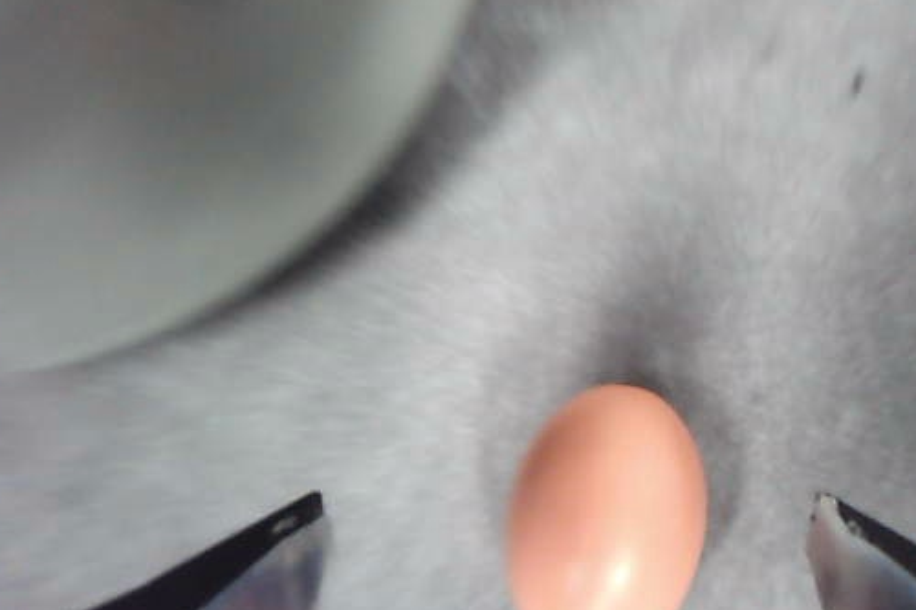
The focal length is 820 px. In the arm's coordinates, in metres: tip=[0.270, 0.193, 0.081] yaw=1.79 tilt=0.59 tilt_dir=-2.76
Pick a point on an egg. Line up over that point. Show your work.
Egg: at (607, 511)
Going straight down, the gripper lands at: (584, 516)
Error right in the image ≈ 0.004 m
Error up in the image ≈ 0.001 m
Image right, in the arm's axes = (cos(yaw), sin(yaw)) = (cos(1.79), sin(1.79)) = (-0.217, 0.976)
Image up, in the arm's axes = (-sin(yaw), cos(yaw)) = (-0.976, -0.217)
Move = error right × image right + error up × image up = 0.004 × (-0.217, 0.976) + 0.001 × (-0.976, -0.217) = (-0.002, 0.004) m
New position = tip + move = (0.270, 0.193) + (-0.002, 0.004) = (0.268, 0.197) m
Length of the move = √((-0.002)² + 0.004²) = 0.004 m
Already lined up (within 0.02 m)? 0.004 < 0.02, so yes
